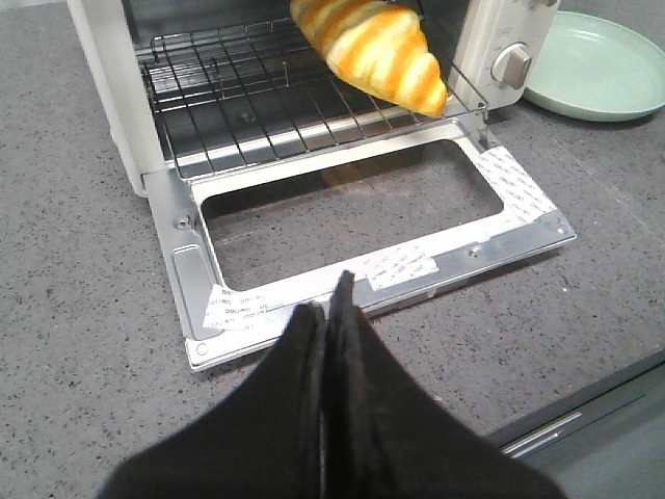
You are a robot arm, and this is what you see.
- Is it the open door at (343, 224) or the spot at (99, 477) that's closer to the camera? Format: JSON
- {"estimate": "spot at (99, 477)"}
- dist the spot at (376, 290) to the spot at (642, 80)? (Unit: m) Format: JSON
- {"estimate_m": 0.432}
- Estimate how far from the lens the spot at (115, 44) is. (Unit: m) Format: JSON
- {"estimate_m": 0.297}
